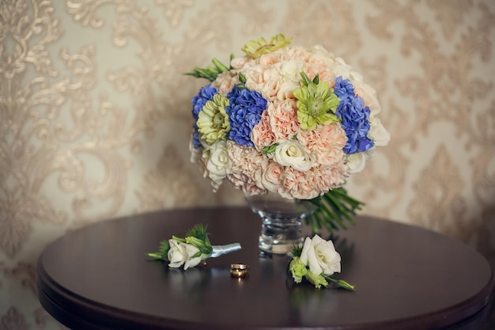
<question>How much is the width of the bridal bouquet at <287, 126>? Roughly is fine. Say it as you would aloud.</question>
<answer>twenty-four centimetres</answer>
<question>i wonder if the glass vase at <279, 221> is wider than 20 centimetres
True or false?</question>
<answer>false</answer>
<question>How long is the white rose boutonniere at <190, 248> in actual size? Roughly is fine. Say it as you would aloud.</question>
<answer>eleven centimetres</answer>
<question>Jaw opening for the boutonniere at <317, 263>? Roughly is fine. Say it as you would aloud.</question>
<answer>six centimetres</answer>
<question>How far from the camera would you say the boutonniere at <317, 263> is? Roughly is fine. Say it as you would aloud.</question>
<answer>one hundred two centimetres</answer>
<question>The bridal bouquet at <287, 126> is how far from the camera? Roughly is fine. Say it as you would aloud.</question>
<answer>one hundred three centimetres</answer>
